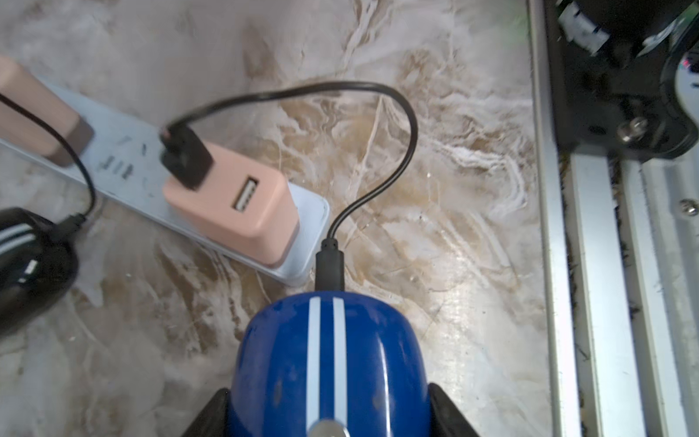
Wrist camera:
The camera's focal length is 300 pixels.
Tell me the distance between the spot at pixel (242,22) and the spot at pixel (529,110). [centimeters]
21.4
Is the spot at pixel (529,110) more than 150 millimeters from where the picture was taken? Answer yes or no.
Yes
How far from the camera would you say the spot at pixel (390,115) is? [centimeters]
20.2
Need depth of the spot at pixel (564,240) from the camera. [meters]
0.180
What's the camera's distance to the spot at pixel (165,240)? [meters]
0.165
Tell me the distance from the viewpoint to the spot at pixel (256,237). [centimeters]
9.7
